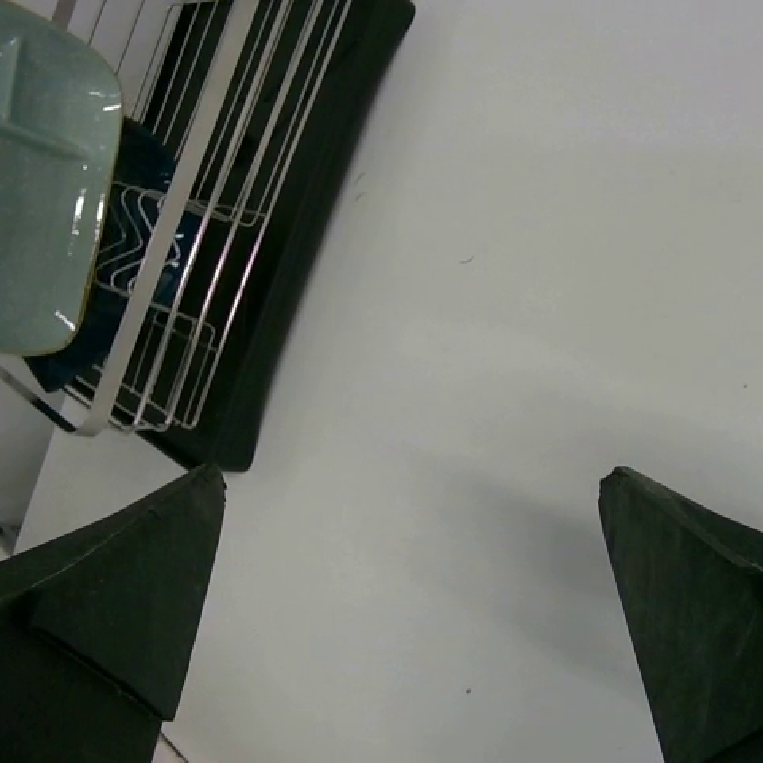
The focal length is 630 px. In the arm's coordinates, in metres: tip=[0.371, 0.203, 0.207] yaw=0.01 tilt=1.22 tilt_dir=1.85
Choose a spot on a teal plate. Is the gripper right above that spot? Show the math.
Teal plate: at (10, 102)
Where the gripper would land: (661, 525)
Offset right in the picture: about -0.320 m
Offset up in the picture: about 0.269 m
Picture right, in the arm's axes = (cos(yaw), sin(yaw)) = (cos(0.01), sin(0.01)) = (1.000, 0.010)
Picture up, in the arm's axes = (-sin(yaw), cos(yaw)) = (-0.010, 1.000)
Move = offset right * picture right + offset up * picture up = -0.320 * (1.000, 0.010) + 0.269 * (-0.010, 1.000) = (-0.323, 0.266) m
New position = tip + move = (0.371, 0.203) + (-0.323, 0.266) = (0.048, 0.469) m
Distance to move = sqrt((-0.323)^2 + 0.266^2) = 0.418 m
Lined up (within 0.02 m)? 0.418 >= 0.02, so no
